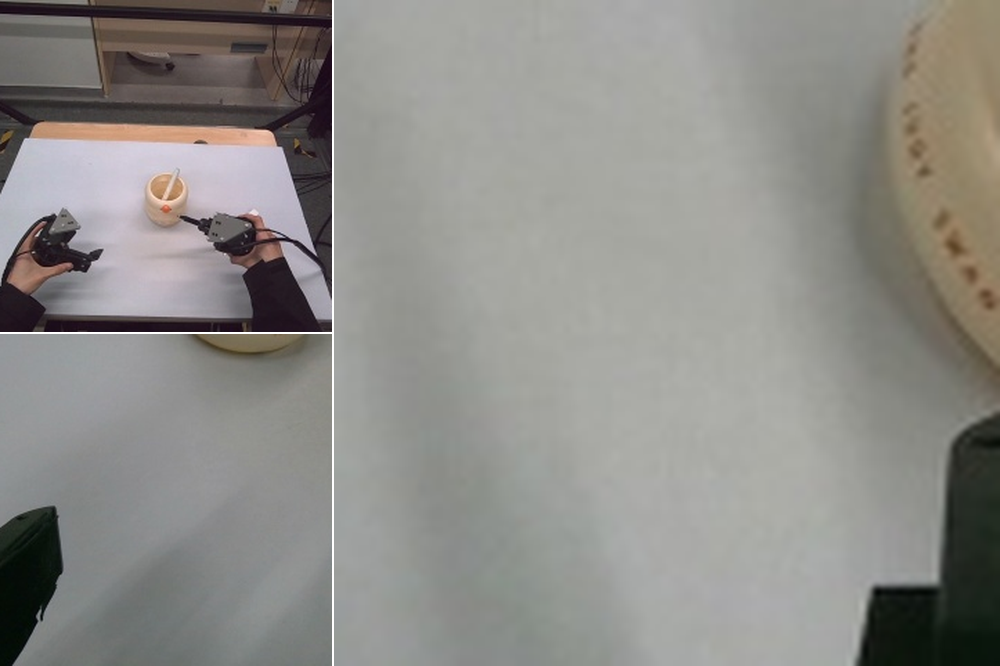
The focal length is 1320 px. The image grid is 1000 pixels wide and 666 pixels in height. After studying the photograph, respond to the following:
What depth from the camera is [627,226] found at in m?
0.21

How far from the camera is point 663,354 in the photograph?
204mm

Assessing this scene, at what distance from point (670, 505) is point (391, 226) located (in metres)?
0.06

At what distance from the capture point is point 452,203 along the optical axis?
0.676 feet

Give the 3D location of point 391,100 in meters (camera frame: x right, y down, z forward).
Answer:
(-0.038, -0.033, 0.211)

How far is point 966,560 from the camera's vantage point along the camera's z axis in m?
0.08

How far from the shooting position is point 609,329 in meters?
0.20

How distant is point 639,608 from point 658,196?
0.07 metres

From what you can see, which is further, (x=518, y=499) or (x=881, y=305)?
(x=881, y=305)

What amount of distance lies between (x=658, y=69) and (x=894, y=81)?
1.53 inches

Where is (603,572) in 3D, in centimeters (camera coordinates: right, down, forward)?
(-0.8, 3.3, 18.7)

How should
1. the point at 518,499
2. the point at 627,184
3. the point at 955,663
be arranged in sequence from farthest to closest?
the point at 627,184 → the point at 518,499 → the point at 955,663

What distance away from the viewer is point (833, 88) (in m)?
0.24

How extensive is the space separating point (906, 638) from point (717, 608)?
0.349 ft

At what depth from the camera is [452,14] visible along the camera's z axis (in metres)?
0.22

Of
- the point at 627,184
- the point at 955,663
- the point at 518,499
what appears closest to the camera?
the point at 955,663

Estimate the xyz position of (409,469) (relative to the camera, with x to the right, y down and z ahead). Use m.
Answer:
(-0.032, 0.018, 0.186)

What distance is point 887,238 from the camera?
22.6 centimetres

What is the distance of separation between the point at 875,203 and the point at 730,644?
0.08m

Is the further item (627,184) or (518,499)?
(627,184)

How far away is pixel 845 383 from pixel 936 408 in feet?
0.05

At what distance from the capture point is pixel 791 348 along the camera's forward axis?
211 mm
